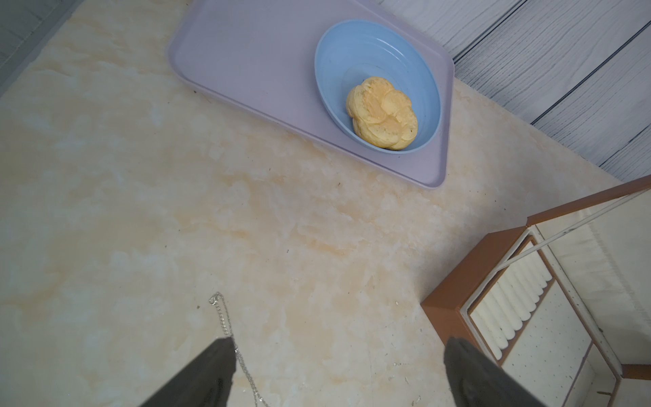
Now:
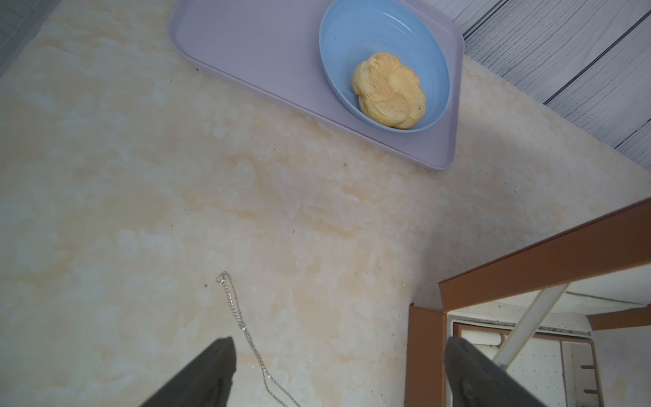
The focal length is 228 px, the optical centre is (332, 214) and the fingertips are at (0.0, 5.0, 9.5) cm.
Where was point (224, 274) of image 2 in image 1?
[217, 294]
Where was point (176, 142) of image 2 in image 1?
[172, 163]
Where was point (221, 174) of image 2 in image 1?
[216, 194]
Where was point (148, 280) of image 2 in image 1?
[139, 303]
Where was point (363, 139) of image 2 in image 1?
[356, 160]
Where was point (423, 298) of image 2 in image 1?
[416, 316]
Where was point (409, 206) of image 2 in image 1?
[401, 225]
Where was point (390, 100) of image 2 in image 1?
[383, 122]
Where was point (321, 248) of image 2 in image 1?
[315, 268]
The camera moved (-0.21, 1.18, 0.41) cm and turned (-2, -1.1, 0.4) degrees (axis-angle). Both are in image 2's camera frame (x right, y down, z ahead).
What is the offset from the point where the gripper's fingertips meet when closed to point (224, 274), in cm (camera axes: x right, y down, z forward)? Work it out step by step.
Match in image 1: (217, 294)
Lens distortion: small
Corrected for the turn = (217, 294) rotated by (2, 1.1, -0.4) degrees = (224, 285)
Disparity in y = 285 - 274 = 11 px
Pixels from centre = 285 - 214 = 71 px
Depth = (focal length * move down - pixels from centre * move ahead) / disparity = (228 * 1.18 - 71 * 0.41) / 11 = (269.04 - 29.11) / 11 = 239.93 / 11 = 21.8 cm
Right of the camera ~ -10.4 cm
Down from the camera ~ 5.3 cm
Offset = (right, down, depth) - fingertips = (-10.4, 5.3, 21.8) - (0.0, 5.0, 9.5) = (-10.4, 0.3, 12.3) cm
Would closing now pinch that exact spot? no
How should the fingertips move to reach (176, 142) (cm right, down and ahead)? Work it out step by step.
Match in image 1: (172, 163)
Lens distortion: small, but non-square pixels can throw off triangulation
Depth by eye ~ 22.9 cm
Right of the camera ~ -15.7 cm
Down from the camera ~ -6.8 cm
Offset = (right, down, depth) - fingertips = (-15.7, -6.8, 22.9) - (0.0, 5.0, 9.5) = (-15.7, -11.8, 13.4) cm
Would closing now pinch that exact spot? no
